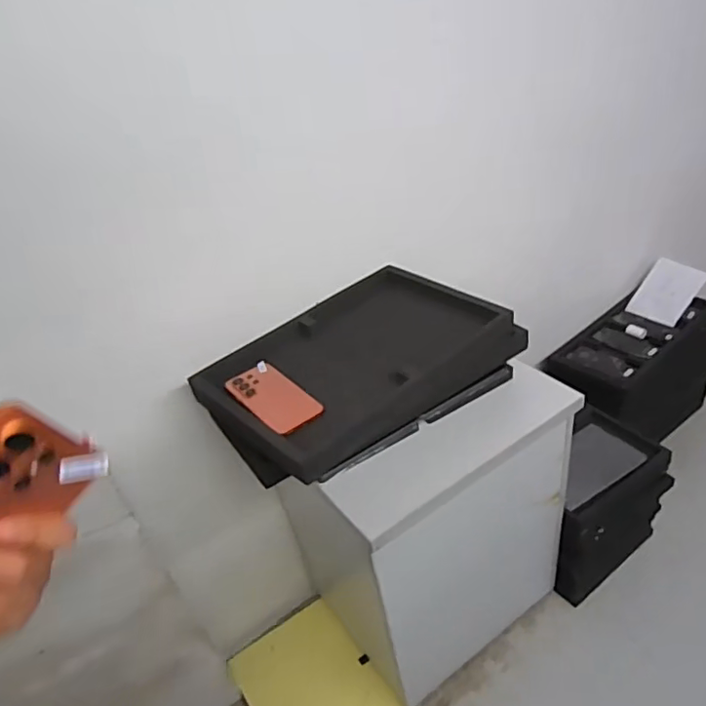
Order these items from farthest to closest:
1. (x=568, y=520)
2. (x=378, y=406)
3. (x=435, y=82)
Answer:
(x=435, y=82)
(x=568, y=520)
(x=378, y=406)

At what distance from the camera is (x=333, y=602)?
4.328 ft

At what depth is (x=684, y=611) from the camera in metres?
1.26

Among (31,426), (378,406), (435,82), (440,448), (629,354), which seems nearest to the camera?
(31,426)

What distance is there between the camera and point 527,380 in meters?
0.98

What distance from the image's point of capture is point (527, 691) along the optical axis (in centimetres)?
108.5

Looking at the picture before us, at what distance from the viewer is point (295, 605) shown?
1345 millimetres

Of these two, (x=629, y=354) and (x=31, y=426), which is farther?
(x=629, y=354)

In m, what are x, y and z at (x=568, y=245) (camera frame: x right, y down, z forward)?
(0.681, -0.331, 1.789)

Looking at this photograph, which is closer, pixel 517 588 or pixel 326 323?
pixel 326 323

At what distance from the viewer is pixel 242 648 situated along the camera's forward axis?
1248mm

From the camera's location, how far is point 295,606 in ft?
4.42

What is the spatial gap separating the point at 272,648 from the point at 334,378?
784 mm

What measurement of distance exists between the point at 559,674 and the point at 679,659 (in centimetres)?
25.9

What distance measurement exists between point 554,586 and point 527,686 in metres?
0.24

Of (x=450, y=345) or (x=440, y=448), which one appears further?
(x=440, y=448)

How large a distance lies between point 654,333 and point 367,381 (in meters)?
1.05

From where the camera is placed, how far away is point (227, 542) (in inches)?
44.12

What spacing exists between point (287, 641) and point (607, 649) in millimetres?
717

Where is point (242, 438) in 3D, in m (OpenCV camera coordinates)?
(-0.160, 0.130, 0.850)

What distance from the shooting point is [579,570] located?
117.3cm

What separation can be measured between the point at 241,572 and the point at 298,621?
0.26 m

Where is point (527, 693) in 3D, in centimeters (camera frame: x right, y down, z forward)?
(35.8, 70.5, 108.3)
